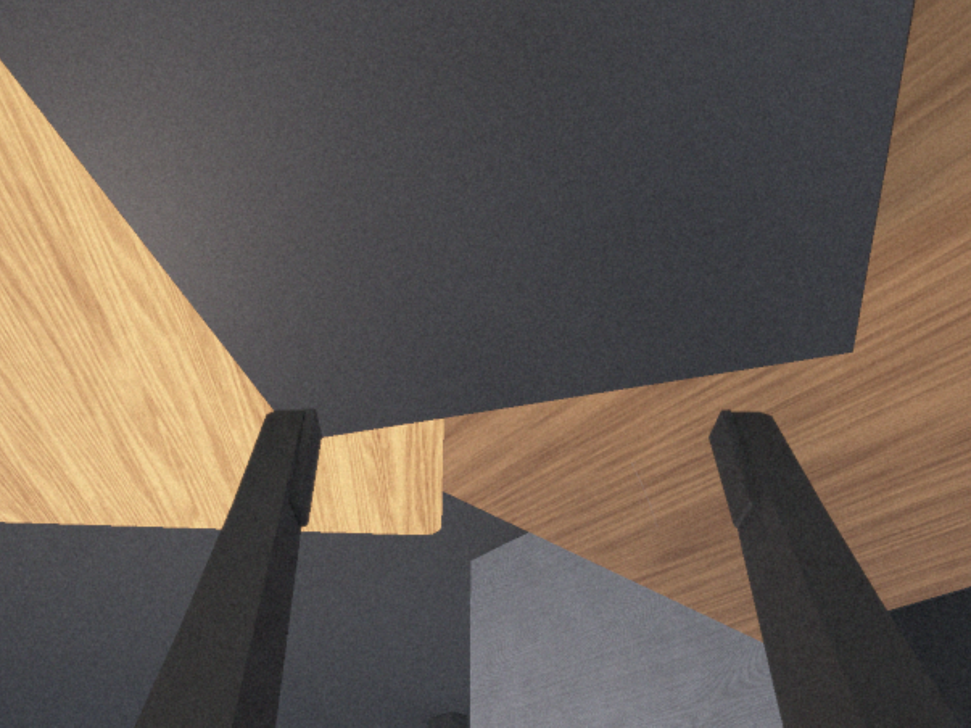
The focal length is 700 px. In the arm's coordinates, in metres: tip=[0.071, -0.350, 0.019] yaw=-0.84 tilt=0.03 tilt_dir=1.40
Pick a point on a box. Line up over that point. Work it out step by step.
Box: at (475, 157)
Going straight down, the gripper lands at: (502, 140)
Error right in the image ≈ -0.007 m
Error up in the image ≈ -0.005 m
Image right, in the arm's axes = (cos(yaw), sin(yaw)) = (cos(-0.84), sin(-0.84)) = (0.667, -0.745)
Image up, in the arm's axes = (-sin(yaw), cos(yaw)) = (0.745, 0.667)
Move = error right · image right + error up · image up = -0.007 · (0.667, -0.745) + (-0.005) · (0.745, 0.667) = (-0.008, 0.002) m
New position = tip + move = (0.071, -0.350) + (-0.008, 0.002) = (0.063, -0.348) m
Length of the move = √((-0.008)² + 0.002²) = 0.008 m
Already lined up (within 0.02 m)? 0.008 < 0.02, so yes
